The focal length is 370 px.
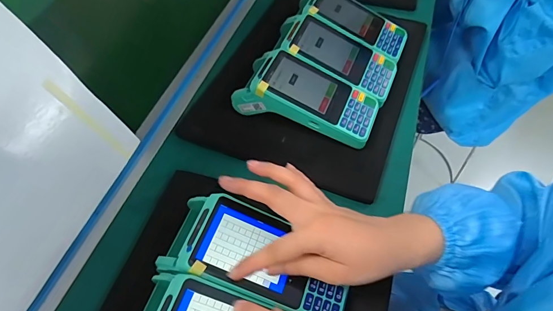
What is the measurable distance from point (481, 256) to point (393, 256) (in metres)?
0.081

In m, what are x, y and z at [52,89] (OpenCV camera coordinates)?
(-0.213, -0.063, 0.364)

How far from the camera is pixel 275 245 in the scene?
0.293 meters

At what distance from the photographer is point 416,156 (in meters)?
1.366

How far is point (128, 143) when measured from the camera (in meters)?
0.443

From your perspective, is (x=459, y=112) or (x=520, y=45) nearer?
(x=520, y=45)

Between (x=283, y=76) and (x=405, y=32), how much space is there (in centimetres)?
22.3

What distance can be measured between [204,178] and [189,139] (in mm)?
62

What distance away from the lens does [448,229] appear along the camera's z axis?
1.002ft

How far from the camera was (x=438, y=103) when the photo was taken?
790 mm

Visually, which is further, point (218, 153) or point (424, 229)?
point (218, 153)

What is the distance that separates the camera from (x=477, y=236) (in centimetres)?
30.1

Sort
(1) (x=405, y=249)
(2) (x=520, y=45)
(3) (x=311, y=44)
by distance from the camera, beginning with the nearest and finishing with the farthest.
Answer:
(1) (x=405, y=249)
(3) (x=311, y=44)
(2) (x=520, y=45)

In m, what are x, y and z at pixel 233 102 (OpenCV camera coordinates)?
(-0.052, -0.064, 0.454)

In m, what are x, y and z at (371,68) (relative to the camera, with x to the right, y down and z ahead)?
(0.124, -0.114, 0.474)

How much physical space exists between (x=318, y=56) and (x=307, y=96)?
0.068 m

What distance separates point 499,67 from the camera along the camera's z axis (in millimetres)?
629

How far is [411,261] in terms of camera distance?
29.1 centimetres

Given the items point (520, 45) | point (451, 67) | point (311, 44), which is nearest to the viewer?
point (311, 44)

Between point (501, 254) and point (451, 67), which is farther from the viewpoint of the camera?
point (451, 67)

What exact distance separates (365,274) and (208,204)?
14.9cm

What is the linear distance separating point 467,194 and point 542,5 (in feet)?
1.393

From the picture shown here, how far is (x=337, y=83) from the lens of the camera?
1.471 feet
